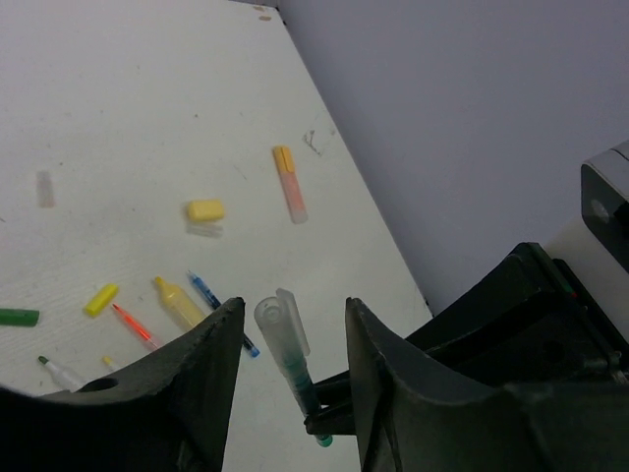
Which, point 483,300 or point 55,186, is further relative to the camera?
point 55,186

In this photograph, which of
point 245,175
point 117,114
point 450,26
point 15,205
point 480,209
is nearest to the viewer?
point 15,205

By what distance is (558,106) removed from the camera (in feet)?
1.81

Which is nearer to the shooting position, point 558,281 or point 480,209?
point 558,281

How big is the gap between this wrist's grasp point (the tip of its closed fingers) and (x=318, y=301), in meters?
0.39

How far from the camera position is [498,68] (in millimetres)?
577

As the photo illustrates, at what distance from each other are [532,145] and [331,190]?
0.32m

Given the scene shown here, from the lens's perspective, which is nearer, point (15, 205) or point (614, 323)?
point (614, 323)

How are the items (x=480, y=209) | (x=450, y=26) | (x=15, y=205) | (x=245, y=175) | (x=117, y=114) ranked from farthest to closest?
(x=480, y=209)
(x=450, y=26)
(x=245, y=175)
(x=117, y=114)
(x=15, y=205)

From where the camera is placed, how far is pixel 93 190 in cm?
37.2

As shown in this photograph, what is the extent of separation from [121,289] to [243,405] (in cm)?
17.4

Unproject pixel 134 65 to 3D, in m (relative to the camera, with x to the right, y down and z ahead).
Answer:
(-0.220, -0.205, 0.448)

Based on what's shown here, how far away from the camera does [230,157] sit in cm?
50.7

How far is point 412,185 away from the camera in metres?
0.71

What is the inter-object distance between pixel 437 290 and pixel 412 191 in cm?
20.3

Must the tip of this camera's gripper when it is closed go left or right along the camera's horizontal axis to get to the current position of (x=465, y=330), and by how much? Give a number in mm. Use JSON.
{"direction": "right", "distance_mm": 71}

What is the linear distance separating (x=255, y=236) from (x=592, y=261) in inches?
15.41

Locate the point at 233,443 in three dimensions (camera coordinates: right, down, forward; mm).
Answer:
(-89, 209, 388)

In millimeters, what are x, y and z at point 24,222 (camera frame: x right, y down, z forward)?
(-254, -14, 324)

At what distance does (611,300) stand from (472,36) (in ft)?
1.85

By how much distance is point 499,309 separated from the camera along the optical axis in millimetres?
158

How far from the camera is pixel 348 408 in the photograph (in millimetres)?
171

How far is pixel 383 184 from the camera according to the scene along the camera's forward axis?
0.75 meters

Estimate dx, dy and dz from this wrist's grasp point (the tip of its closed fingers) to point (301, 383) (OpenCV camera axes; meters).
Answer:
(0.000, 0.033, 0.003)

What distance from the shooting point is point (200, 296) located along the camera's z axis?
1.359ft

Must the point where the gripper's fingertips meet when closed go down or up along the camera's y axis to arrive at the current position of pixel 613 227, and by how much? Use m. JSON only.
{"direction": "up", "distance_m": 0.028}

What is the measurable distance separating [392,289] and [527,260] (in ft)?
1.69
